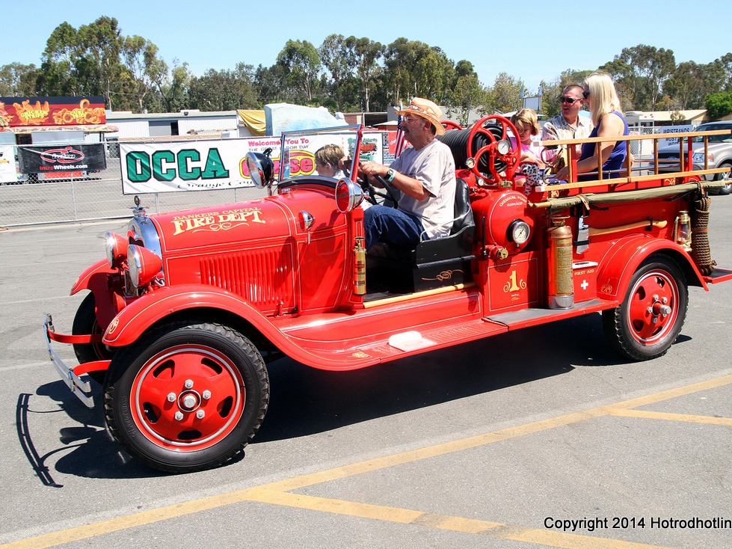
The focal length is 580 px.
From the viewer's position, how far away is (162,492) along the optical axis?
312 centimetres

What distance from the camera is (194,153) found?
13.8 meters

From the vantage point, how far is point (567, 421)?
12.2 feet

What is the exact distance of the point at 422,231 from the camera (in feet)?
13.9

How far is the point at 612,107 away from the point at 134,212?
3840 millimetres

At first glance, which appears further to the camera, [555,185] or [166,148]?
[166,148]

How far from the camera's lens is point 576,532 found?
8.76 ft

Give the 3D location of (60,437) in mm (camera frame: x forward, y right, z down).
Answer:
(3770, -1941, 1035)

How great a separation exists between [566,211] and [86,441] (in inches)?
145

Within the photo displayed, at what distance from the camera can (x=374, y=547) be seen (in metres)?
2.61

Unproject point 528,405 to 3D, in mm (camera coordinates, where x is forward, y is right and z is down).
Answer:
(3990, 1118, 904)

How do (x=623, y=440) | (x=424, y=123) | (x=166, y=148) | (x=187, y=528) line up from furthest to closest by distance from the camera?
(x=166, y=148) > (x=424, y=123) > (x=623, y=440) > (x=187, y=528)

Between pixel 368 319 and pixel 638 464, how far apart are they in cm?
184

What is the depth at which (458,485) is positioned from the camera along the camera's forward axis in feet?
10.0

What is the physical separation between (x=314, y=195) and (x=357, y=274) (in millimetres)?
634

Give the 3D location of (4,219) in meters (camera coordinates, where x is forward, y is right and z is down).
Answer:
(14.47, -8.79, -1.34)

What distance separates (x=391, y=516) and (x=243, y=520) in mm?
717

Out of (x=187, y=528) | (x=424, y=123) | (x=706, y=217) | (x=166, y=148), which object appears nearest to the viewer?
(x=187, y=528)

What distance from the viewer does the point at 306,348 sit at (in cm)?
372

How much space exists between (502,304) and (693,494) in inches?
74.8

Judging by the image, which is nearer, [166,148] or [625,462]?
[625,462]

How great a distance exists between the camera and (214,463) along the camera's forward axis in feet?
10.9

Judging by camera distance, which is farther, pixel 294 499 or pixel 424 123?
pixel 424 123
